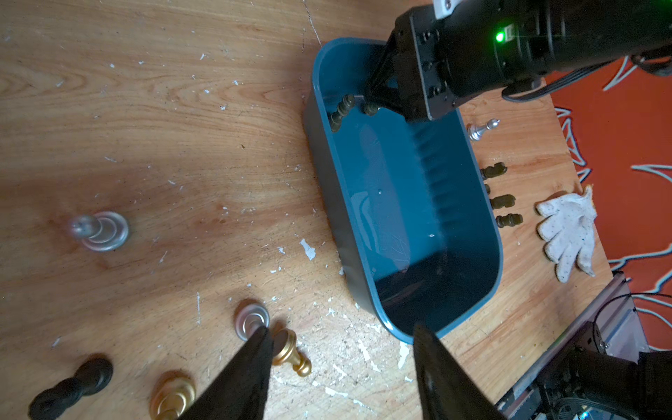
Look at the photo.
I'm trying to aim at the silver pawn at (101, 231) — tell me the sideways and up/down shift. Left 149 millimeters; up 7 millimeters
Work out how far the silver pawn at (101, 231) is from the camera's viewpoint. 147 millimeters
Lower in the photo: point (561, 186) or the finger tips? The finger tips
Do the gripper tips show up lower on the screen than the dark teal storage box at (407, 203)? Yes
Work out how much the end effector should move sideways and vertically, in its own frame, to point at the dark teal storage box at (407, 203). Right 80 millimeters; down 38 millimeters
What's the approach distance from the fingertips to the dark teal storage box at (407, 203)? 187 millimeters
